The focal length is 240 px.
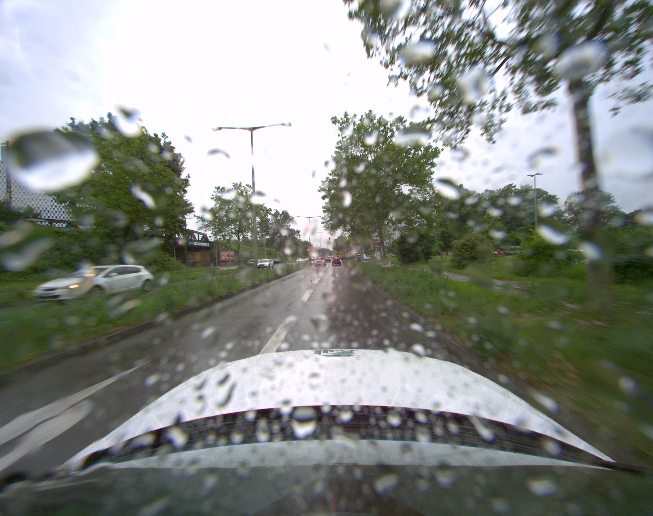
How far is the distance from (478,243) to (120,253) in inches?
1420

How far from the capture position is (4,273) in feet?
63.7

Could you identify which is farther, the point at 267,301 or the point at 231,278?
the point at 231,278

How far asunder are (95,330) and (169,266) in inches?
1454

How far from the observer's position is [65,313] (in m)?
4.11

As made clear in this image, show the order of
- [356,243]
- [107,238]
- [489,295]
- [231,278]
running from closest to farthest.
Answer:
[489,295] < [231,278] < [107,238] < [356,243]

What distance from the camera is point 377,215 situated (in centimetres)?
1874

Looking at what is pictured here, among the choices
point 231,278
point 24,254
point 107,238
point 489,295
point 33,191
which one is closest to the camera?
point 489,295

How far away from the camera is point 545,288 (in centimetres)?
588

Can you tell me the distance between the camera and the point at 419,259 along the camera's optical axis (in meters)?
34.1

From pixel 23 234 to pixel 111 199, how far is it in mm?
20741

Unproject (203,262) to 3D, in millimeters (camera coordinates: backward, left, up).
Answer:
(-64389, 33539, -1525)

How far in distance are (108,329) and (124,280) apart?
27.8 ft

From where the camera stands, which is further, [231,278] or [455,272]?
[455,272]

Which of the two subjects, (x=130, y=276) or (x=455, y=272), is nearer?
(x=130, y=276)

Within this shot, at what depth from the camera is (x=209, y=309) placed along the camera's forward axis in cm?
761

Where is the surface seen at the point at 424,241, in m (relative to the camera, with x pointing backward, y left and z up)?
(-33.35, -12.75, 2.06)

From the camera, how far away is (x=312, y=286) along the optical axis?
12.6 metres

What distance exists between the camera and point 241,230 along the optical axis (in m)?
36.7

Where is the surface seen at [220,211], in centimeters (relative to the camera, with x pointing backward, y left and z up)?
(-3454, 1561, 627)

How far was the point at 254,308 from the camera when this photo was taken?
752 centimetres

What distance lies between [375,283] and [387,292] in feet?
9.87

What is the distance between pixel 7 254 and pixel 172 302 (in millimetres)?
27790
